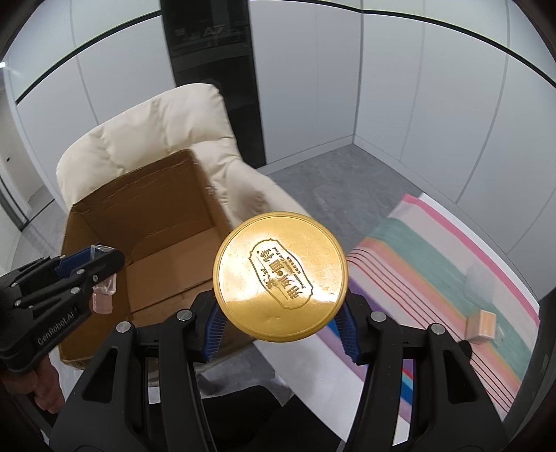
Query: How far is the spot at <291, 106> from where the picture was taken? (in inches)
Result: The spot at <291, 106> sits about 42.0 inches away.
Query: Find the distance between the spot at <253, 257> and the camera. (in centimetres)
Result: Roughly 8.8 centimetres.
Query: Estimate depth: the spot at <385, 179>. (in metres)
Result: Roughly 1.229 metres from the viewpoint.
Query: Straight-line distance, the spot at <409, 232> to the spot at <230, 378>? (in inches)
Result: Just about 28.8 inches.
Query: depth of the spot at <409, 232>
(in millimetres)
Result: Maybe 403 millimetres.
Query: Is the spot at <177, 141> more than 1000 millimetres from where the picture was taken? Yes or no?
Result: No
